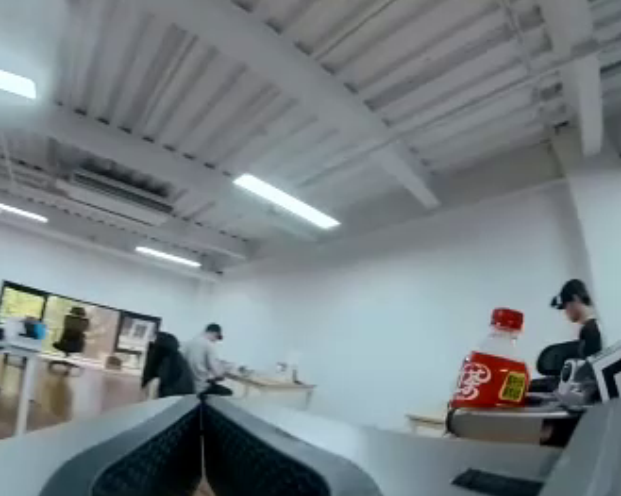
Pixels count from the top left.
1. The surface at (97, 346) is how far from the camera in metres?
4.35
2. The surface at (78, 238) is how far from the camera in metres?
3.66
3. The surface at (402, 413) is how far from the camera in metres?
2.79
